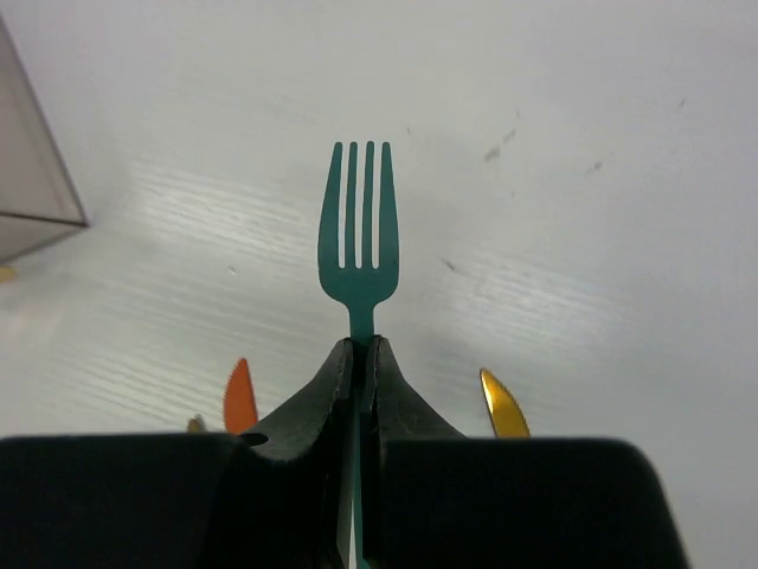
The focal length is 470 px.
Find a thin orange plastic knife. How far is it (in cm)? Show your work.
Position in the image: (241, 411)
Endpoints: (224, 398), (254, 393)
Size in the image = √((254 - 224)² + (398 - 393)²) = 30 px
True size ≈ 1.4 cm
Distance from the camera = focal length × true size / size in the image = 470 × 1.4 / 30 = 21.9 cm
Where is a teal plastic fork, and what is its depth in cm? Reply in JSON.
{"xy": [361, 287], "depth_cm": 13.6}
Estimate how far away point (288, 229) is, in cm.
21.1
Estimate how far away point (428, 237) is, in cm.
21.1
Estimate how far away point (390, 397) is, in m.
0.095
